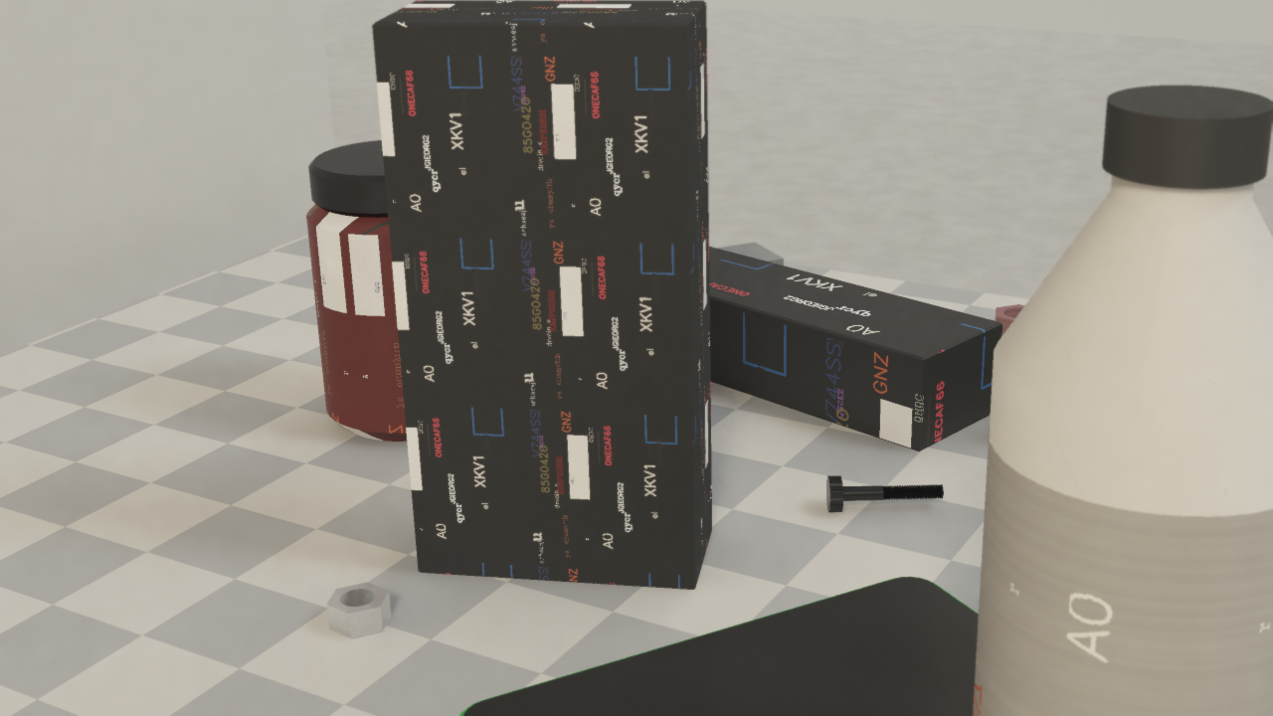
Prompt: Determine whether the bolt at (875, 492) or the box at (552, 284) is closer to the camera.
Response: the box

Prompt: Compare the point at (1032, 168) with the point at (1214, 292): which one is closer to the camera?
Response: the point at (1214, 292)

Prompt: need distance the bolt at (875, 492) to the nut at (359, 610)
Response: 17.3 cm

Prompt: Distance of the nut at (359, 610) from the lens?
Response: 46.6 cm

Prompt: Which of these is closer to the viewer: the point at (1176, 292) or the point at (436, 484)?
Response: the point at (1176, 292)

